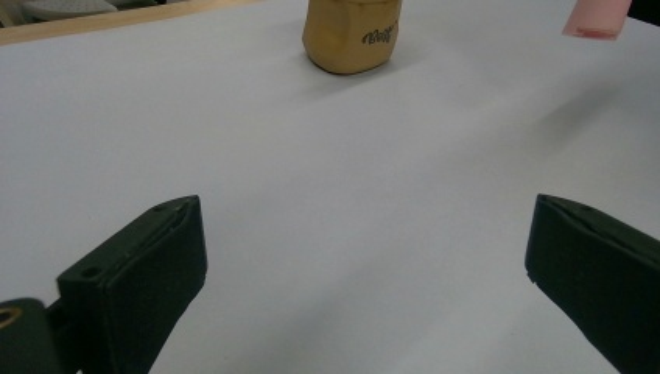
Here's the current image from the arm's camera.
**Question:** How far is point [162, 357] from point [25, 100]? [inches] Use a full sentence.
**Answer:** Point [25, 100] lies at a distance from point [162, 357] of about 8.9 in.

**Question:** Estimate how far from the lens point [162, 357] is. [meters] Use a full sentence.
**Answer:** The distance from the camera to point [162, 357] is 0.135 m.

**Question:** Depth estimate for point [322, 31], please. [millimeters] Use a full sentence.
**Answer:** Point [322, 31] has a depth from the camera of 276 mm.

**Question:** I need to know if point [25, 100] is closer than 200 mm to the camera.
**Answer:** Nope

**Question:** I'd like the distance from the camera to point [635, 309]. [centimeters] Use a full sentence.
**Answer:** Point [635, 309] has a depth from the camera of 6.3 cm.

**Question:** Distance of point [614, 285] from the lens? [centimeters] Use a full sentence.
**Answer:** The depth of point [614, 285] is 6.7 cm.

